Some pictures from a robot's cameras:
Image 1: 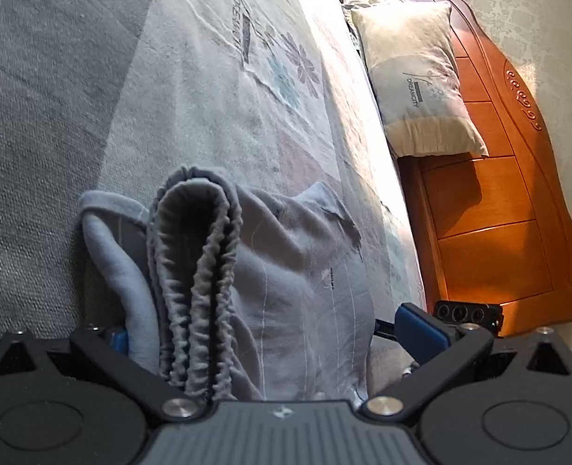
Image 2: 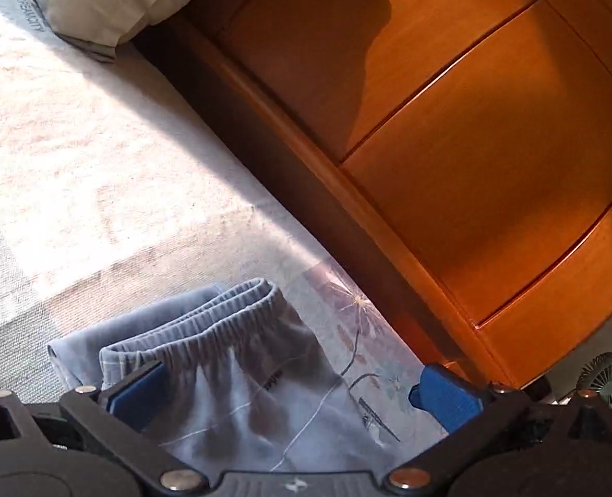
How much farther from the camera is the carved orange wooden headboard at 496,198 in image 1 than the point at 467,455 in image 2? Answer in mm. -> 990 mm
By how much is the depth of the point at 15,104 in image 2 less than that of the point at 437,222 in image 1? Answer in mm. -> 882 mm
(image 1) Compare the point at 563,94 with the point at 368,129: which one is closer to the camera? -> The point at 368,129
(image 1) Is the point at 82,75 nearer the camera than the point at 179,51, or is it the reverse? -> The point at 82,75
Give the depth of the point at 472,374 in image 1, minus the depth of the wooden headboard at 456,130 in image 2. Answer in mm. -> -333 mm
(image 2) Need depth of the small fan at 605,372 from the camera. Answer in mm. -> 458 mm
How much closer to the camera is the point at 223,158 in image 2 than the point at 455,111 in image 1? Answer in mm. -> 572 mm
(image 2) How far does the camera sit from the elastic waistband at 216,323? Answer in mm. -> 197 mm
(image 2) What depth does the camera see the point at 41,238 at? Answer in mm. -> 189 mm
